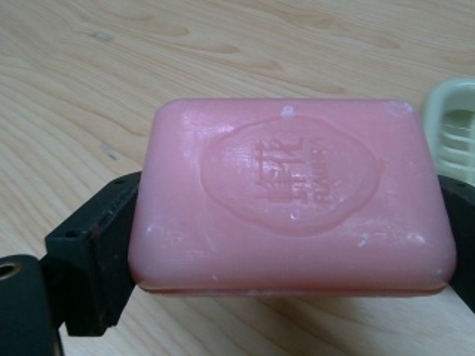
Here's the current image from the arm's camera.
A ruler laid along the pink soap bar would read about 7.1 cm.
